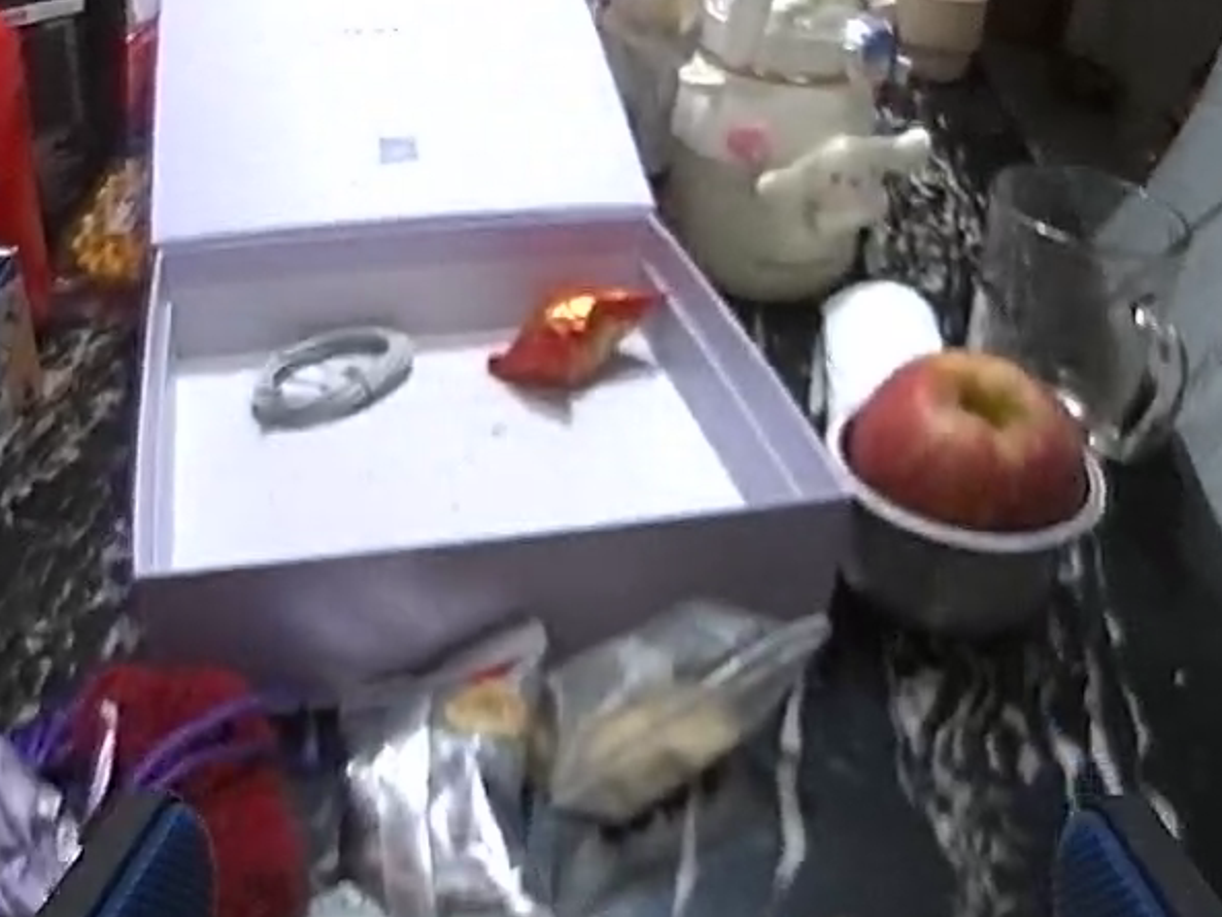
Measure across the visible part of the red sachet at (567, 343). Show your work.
Real size ≈ 6.0 cm
Edge pixels: (524, 392), (619, 287)
Size in pixels = √((619 − 524)² + (392 − 287)²) = 142 px
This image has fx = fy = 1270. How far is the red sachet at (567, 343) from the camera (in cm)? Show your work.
Depth = focal length × real size ÷ size in pixels = 1270 × 6.0 ÷ 142 = 53.7 cm
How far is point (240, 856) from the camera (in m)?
0.257
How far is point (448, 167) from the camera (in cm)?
55.3
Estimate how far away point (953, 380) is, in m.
0.409
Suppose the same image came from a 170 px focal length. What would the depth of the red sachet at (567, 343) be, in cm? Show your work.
Depth = focal length × real size ÷ size in pixels = 170 × 6.0 ÷ 142 = 7.2 cm
